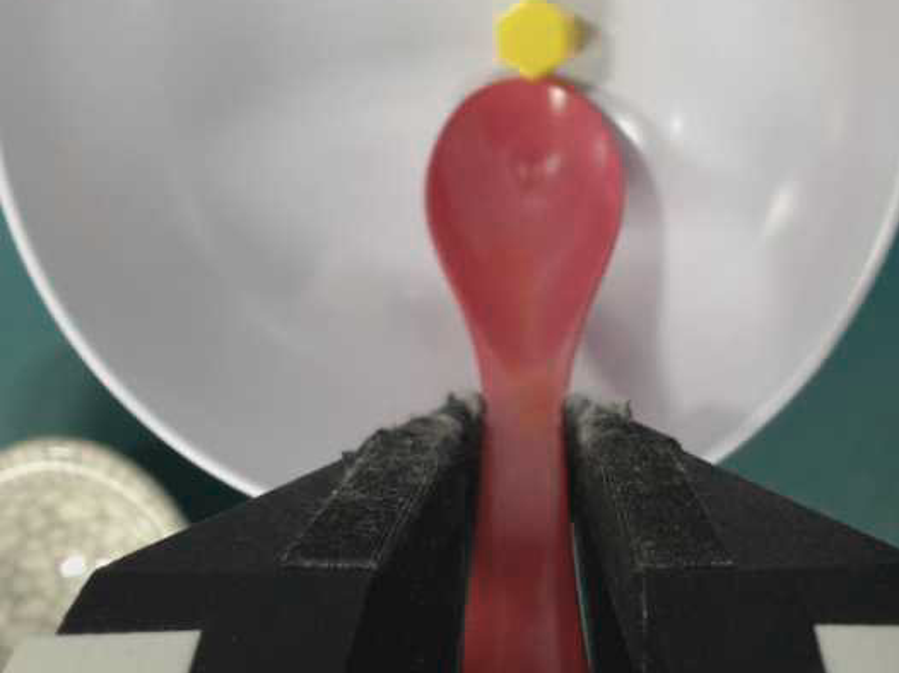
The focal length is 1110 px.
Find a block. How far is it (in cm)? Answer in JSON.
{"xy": [534, 36], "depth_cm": 21.7}
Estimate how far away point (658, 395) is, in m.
0.203
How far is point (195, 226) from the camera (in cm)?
21.9
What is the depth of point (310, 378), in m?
0.217
